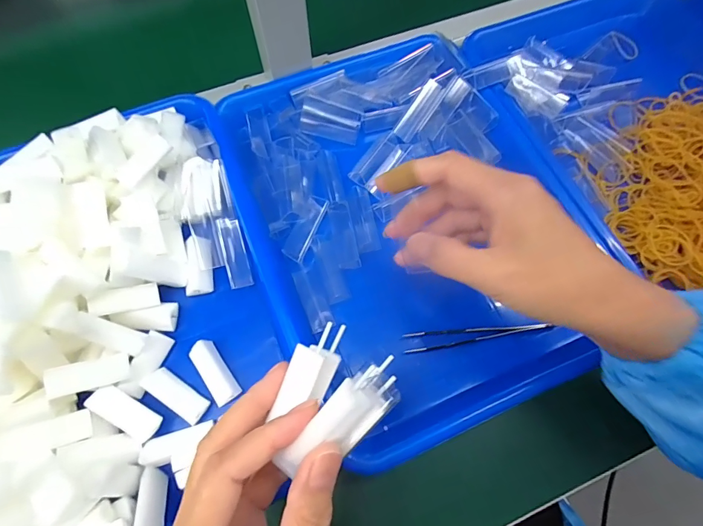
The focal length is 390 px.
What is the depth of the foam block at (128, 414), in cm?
25.6
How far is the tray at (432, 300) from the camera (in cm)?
32.1
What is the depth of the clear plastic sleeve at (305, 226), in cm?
31.7
